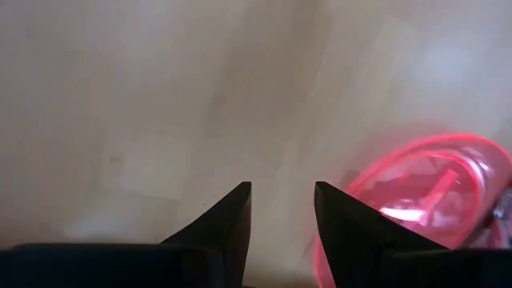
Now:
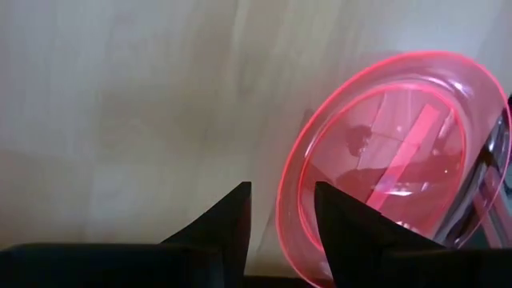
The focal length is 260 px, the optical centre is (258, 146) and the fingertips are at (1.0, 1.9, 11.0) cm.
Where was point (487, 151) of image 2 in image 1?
[492, 217]
